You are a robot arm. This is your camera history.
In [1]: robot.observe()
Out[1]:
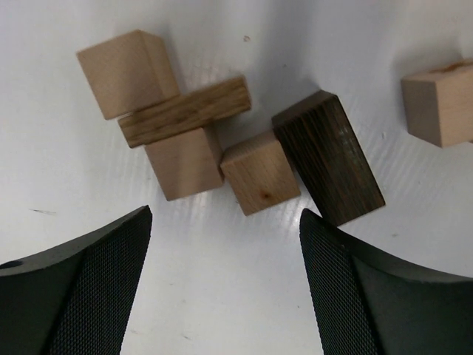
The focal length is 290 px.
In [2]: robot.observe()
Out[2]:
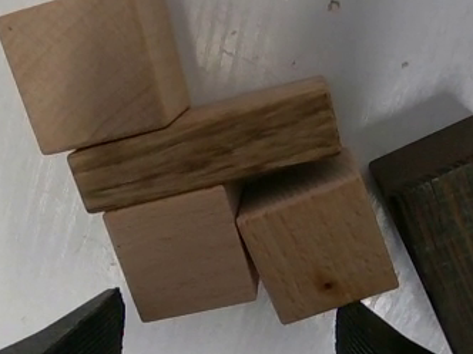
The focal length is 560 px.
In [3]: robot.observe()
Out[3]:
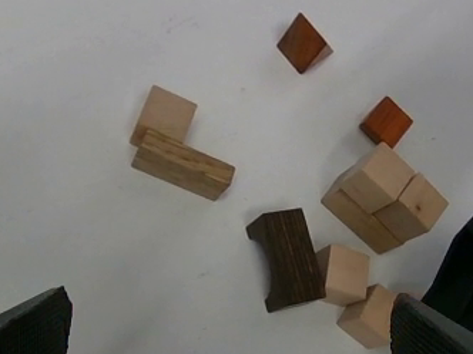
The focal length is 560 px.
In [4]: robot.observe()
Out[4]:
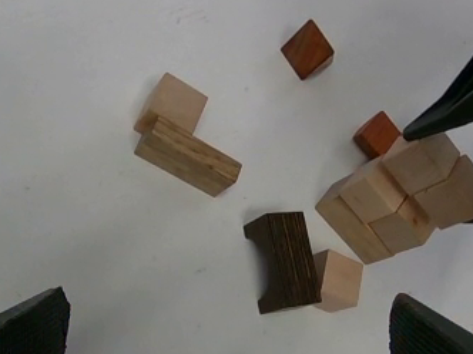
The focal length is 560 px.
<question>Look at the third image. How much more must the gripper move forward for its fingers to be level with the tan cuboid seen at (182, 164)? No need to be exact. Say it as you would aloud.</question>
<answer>Seventeen centimetres</answer>
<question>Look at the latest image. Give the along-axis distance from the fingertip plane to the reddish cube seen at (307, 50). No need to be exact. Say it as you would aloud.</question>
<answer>Twenty-nine centimetres</answer>
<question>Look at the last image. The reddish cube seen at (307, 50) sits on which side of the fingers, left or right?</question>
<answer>Right</answer>
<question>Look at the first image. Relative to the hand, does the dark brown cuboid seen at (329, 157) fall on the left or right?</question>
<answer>Right</answer>
